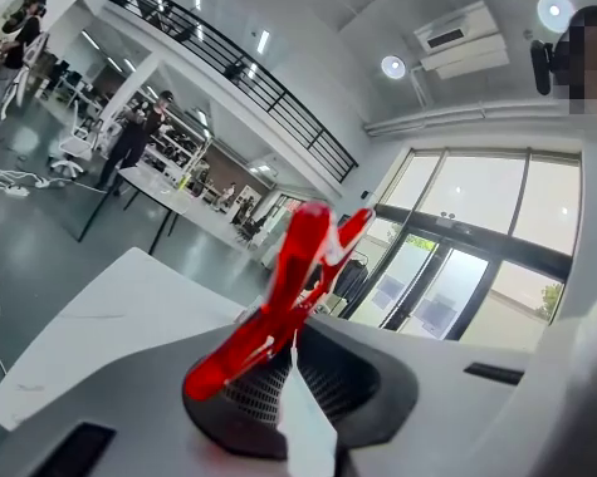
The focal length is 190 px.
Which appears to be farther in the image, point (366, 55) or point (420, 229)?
point (366, 55)

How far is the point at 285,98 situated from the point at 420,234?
399.2 cm

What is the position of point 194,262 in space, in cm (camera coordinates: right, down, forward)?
(-144.5, 36.1, 243.8)

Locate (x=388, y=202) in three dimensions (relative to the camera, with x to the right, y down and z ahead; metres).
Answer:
(1.990, -0.762, 3.923)

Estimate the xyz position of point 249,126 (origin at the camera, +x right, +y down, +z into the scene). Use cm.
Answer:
(-98.8, -228.3, 339.9)

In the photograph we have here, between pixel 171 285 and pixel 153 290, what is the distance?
0.289ft

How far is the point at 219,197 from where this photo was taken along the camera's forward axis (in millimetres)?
5597

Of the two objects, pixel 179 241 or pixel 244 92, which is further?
pixel 244 92

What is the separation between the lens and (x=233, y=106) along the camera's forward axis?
10.313 feet

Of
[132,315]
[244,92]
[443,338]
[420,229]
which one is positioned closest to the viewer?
[132,315]

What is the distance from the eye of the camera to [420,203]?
3224 millimetres

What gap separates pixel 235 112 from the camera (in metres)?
3.209

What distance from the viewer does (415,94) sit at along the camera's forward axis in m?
3.529

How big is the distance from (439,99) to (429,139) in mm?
1102

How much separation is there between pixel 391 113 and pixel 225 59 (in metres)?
4.651

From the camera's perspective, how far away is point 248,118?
3.335 metres

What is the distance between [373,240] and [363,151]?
2.671 meters

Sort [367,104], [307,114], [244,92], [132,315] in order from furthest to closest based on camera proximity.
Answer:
[367,104]
[307,114]
[244,92]
[132,315]

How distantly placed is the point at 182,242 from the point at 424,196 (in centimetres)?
431.2

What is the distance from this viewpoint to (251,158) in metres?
5.551

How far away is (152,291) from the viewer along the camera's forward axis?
1.660 feet

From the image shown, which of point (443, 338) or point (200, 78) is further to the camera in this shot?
point (200, 78)

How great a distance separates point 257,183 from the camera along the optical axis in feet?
19.257
